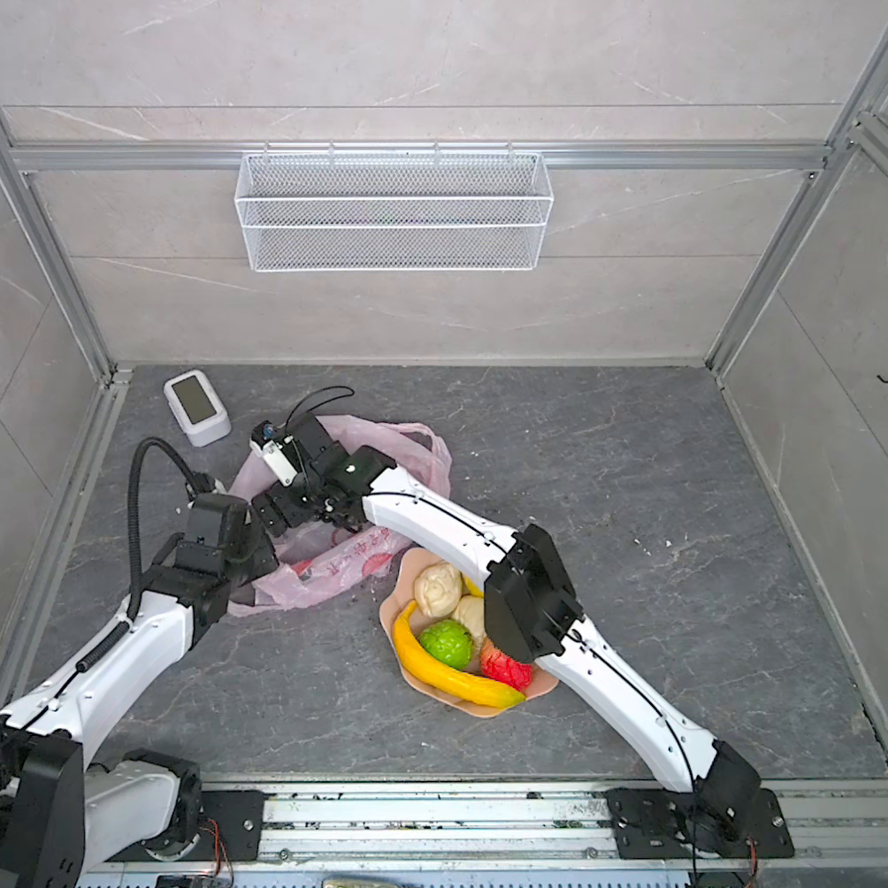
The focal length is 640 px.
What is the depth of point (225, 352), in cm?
125.1
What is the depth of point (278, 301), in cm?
116.4
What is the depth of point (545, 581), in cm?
67.4
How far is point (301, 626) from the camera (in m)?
0.909
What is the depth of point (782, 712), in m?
0.835
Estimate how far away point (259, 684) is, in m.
0.858
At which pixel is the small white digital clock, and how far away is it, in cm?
(198, 409), 110.4 cm
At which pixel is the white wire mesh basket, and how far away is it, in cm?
(289, 220), 90.1 cm
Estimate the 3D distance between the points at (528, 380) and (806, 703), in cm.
64.5
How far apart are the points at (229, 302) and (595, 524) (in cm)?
72.8
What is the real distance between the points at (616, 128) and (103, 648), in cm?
91.7
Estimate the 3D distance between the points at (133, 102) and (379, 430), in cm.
57.6
